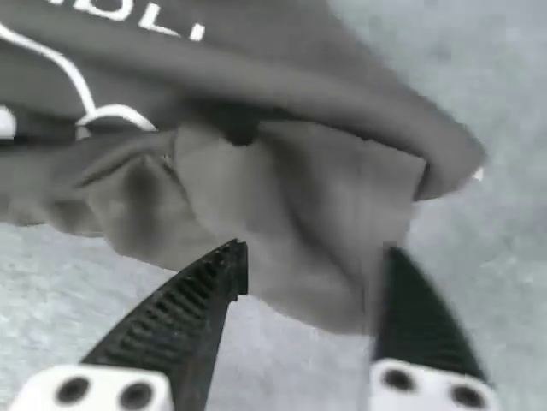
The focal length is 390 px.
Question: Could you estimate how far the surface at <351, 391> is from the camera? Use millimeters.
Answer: 221 mm

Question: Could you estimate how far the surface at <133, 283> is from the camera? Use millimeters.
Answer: 192 mm

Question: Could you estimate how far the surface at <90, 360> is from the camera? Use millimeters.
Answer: 80 mm

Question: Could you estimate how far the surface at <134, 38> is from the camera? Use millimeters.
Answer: 130 mm

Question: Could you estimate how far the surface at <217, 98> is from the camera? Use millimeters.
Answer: 140 mm

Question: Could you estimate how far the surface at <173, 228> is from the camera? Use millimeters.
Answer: 163 mm

